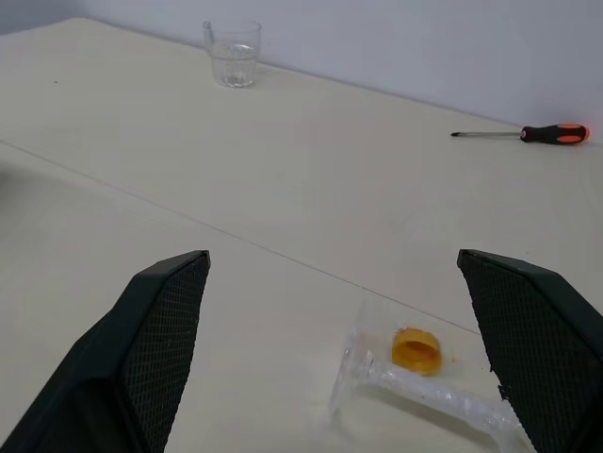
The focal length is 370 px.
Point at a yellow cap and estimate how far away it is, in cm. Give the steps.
Location: (415, 347)
Endpoints: (391, 342), (441, 358)
Size in the image = √((441 − 391)² + (358 − 342)²) = 52 px
True size ≈ 3.4 cm
Distance = focal length × true size ÷ size in the image = 370 × 3.4 ÷ 52 = 24.2 cm
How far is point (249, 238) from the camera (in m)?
0.320
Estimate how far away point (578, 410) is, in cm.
6.1
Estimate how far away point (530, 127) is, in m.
0.503
